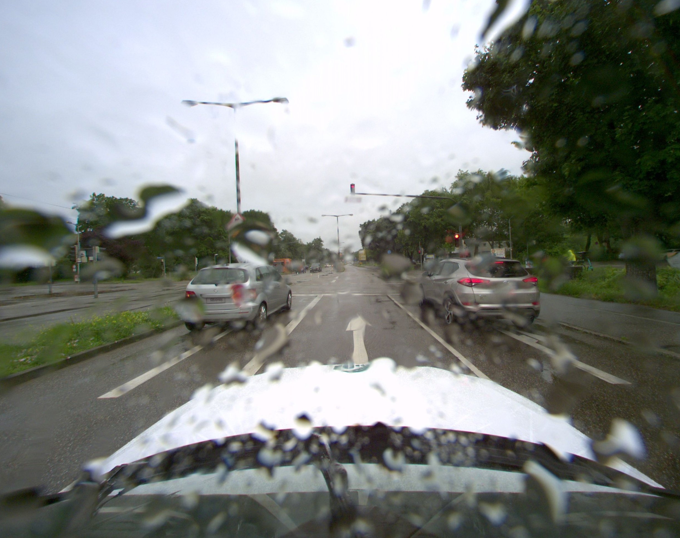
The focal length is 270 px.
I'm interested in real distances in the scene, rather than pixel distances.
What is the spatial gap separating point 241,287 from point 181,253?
60.7m

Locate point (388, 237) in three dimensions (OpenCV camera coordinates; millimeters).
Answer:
(9654, -6148, 51720)

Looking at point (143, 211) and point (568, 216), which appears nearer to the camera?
point (568, 216)

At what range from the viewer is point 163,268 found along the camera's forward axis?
46624 millimetres

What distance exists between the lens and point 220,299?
6.26 metres

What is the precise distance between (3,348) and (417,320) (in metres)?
8.15

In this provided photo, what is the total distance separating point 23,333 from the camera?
5.77 metres

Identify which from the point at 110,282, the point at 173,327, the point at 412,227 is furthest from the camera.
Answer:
the point at 412,227

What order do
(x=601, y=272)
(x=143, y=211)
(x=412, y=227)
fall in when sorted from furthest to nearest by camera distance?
(x=143, y=211) → (x=412, y=227) → (x=601, y=272)

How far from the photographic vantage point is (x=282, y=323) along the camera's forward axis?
6988mm

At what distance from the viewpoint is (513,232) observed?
43010mm

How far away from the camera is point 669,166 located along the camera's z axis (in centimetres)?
626

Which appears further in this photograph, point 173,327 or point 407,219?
point 407,219

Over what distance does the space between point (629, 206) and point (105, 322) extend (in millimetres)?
14914

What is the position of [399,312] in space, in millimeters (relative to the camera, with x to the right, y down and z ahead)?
(1869, 1319, 8310)

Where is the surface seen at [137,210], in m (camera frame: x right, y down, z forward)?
(-50.99, -14.68, 70.23)

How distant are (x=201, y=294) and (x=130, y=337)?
157 centimetres

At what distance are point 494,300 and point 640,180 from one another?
597cm

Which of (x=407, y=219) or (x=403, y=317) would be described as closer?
(x=403, y=317)

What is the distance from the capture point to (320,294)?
13.5m

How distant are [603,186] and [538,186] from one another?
1.69 metres

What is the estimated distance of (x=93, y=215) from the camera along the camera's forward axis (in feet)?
209

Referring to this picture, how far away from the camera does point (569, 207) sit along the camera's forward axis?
910cm
